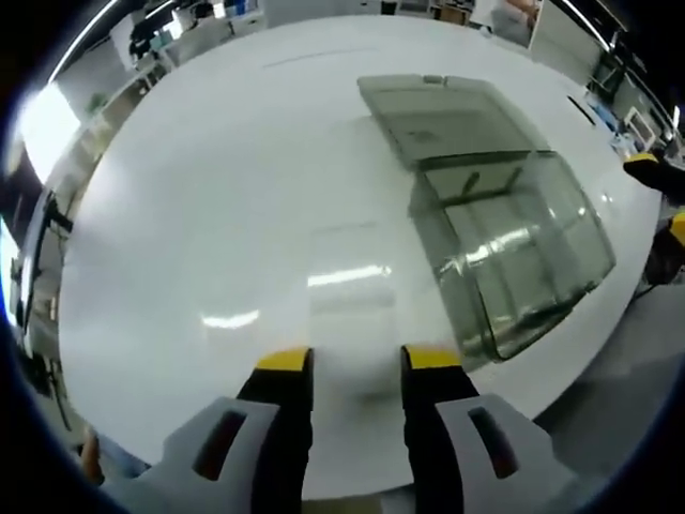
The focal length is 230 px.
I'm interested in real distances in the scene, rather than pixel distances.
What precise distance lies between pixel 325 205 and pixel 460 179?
10.1 cm

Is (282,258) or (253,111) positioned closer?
(282,258)

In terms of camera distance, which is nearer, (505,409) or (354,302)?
(505,409)

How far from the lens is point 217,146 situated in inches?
8.25

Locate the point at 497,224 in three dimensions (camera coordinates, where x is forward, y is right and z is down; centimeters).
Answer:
(15.5, 11.6, -1.9)

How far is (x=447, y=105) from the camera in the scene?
6.97 inches

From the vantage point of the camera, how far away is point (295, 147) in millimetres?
196

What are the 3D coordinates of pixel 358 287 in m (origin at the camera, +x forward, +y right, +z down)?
(0.143, 0.004, 0.024)

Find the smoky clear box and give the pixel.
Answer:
[514,257]

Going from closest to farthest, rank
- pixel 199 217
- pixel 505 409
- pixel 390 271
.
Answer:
pixel 505 409, pixel 390 271, pixel 199 217

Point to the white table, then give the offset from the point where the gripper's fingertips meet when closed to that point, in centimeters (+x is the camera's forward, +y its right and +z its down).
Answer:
(193, 214), offset (4.8, -14.5, -8.2)

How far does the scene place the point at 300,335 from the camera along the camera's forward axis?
0.13m

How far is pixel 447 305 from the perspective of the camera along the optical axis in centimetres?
13.3

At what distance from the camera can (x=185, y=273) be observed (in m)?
0.15

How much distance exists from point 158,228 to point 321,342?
19.9cm

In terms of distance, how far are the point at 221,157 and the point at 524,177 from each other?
301 mm

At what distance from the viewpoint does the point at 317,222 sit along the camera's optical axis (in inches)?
6.40

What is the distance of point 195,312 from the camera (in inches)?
5.41

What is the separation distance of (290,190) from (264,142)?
0.253 ft
